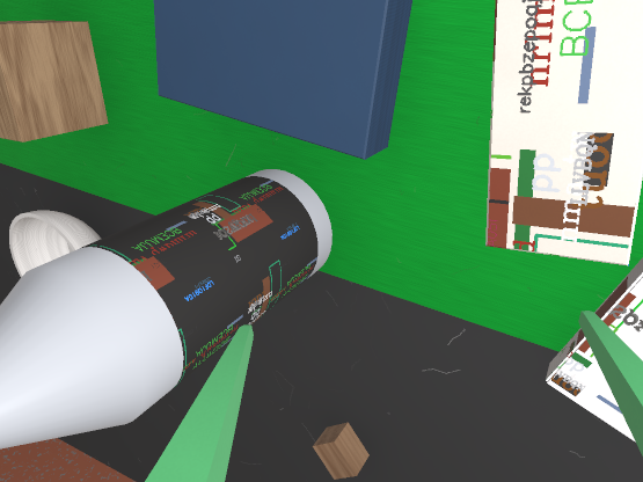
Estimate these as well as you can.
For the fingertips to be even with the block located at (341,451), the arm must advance 7.5 cm.
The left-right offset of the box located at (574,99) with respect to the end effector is 4.6 cm to the right.
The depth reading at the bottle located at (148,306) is 17.9 cm.
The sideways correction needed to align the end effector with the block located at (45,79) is 19.4 cm to the left.
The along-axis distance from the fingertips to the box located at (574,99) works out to 2.6 cm.
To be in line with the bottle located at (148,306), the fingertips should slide 9.2 cm to the left.
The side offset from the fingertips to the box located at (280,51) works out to 5.1 cm to the left.
